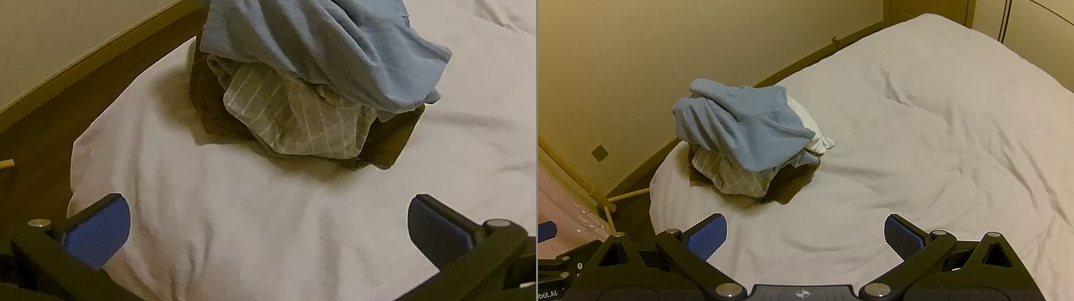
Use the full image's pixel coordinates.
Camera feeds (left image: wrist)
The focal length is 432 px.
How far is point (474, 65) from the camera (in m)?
0.634
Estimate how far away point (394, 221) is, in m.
0.469
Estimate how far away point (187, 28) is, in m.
1.646
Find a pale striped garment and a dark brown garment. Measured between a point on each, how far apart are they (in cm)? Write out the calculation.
Pale striped garment: at (295, 114), depth ≈ 52.2 cm
Dark brown garment: at (387, 145), depth ≈ 50.8 cm
Gap in the image plane ≈ 11.7 cm
Depth gap = 52.2 - 50.8 = 1.4 cm
Total distance = sqrt(gap in the image plane^2 + depth gap^2) = sqrt(11.7^2 + 1.4^2) = 11.8 cm
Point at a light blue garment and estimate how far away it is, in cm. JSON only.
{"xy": [318, 28], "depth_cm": 46.1}
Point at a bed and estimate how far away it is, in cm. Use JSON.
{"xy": [535, 28], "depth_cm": 68.1}
